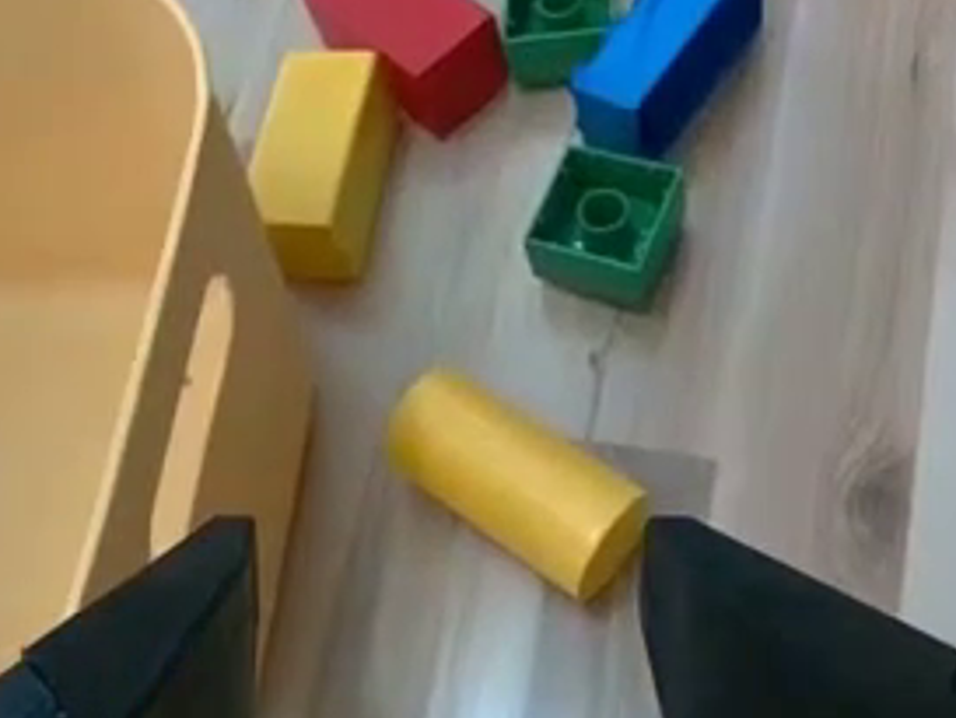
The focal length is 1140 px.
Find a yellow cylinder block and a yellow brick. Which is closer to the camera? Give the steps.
Yellow cylinder block: pixel (492, 464), depth: about 27.0 cm
Yellow brick: pixel (327, 124), depth: about 32.6 cm
Comparison: 27.0 < 32.6
Answer: yellow cylinder block
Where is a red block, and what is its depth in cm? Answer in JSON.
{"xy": [383, 1], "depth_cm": 34.1}
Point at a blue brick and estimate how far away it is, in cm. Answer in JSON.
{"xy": [677, 40], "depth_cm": 30.0}
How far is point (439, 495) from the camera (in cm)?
28.4
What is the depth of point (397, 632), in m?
0.289
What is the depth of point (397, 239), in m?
0.340
